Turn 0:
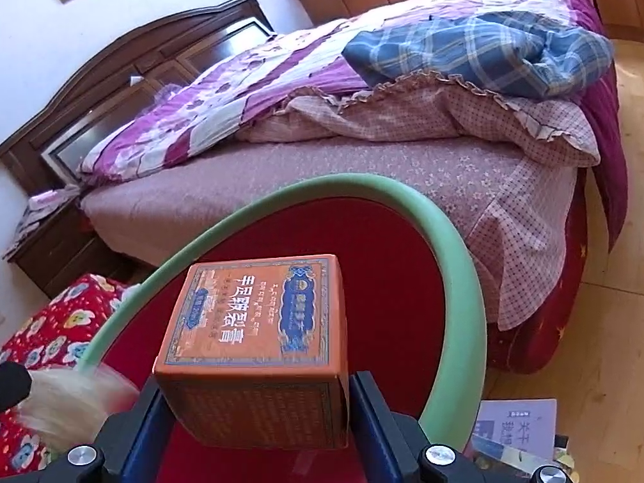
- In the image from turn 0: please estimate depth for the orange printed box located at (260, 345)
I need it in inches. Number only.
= 3.9
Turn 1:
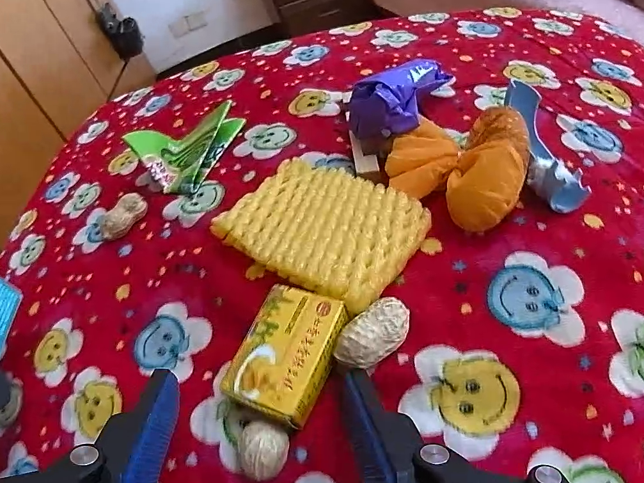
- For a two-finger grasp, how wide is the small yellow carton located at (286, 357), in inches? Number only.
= 1.1
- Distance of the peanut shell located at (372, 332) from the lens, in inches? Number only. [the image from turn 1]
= 4.7
